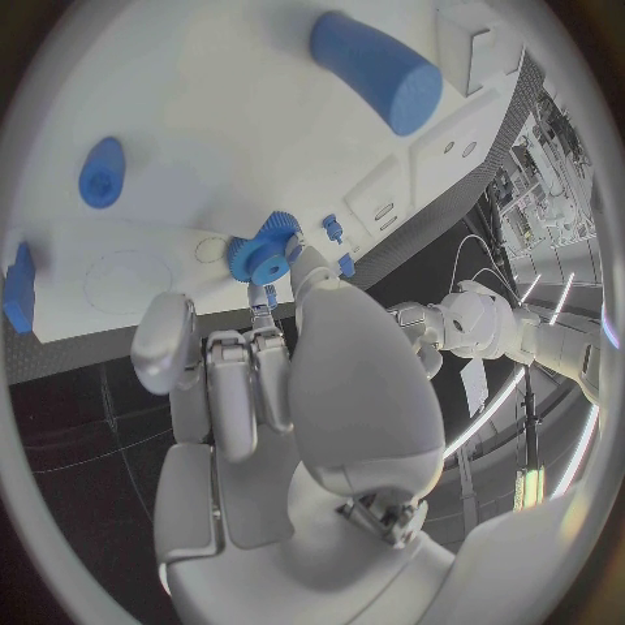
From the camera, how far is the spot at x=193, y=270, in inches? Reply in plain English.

In this image, the depth of the spot at x=193, y=270 is roughly 4.6 inches.

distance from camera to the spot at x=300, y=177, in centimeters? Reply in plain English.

The spot at x=300, y=177 lies at roughly 9.1 centimeters from the camera.

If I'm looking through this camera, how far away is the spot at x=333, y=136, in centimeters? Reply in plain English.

The spot at x=333, y=136 appears at a camera distance of 7.7 centimeters.

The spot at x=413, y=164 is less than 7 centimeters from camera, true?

Nope

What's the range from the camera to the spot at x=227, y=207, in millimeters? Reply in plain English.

The spot at x=227, y=207 has a depth from the camera of 79 millimeters.

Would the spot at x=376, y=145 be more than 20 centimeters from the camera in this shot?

Nope

